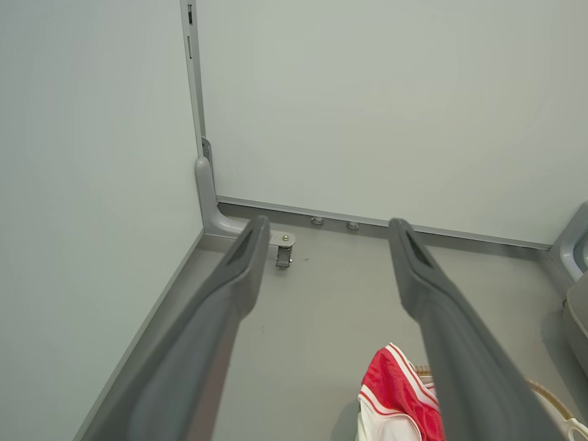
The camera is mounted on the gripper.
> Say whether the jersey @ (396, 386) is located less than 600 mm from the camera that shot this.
Yes
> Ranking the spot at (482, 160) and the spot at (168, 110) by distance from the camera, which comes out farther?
spot at (482, 160)
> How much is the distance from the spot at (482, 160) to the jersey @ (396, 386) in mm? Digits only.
509
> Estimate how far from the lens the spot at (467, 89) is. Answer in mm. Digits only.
538
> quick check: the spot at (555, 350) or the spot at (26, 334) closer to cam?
spot at (26, 334)
